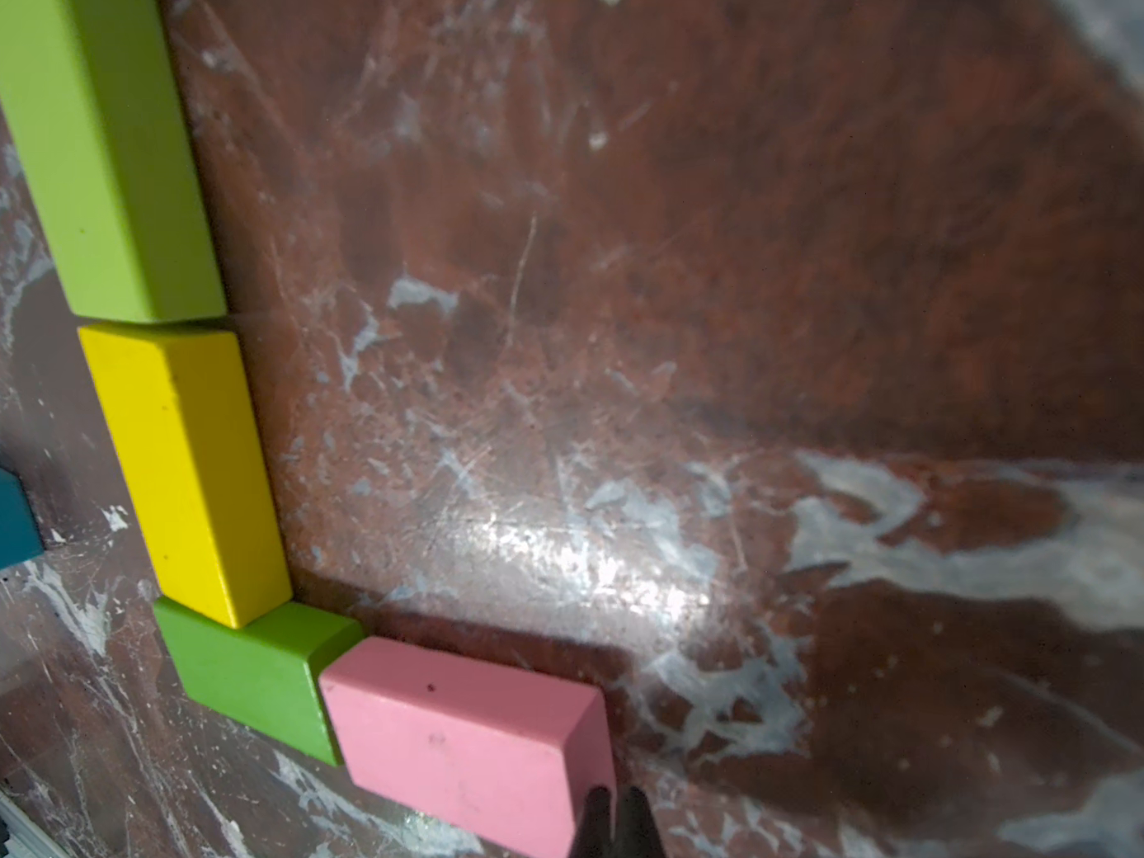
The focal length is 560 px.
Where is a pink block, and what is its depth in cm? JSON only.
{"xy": [477, 741], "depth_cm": 10.0}
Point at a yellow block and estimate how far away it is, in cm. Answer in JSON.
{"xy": [164, 370], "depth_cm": 10.4}
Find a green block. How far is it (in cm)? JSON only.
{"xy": [77, 49], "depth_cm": 8.6}
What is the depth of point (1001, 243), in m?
0.057
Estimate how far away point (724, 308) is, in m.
0.071
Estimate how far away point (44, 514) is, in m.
0.194
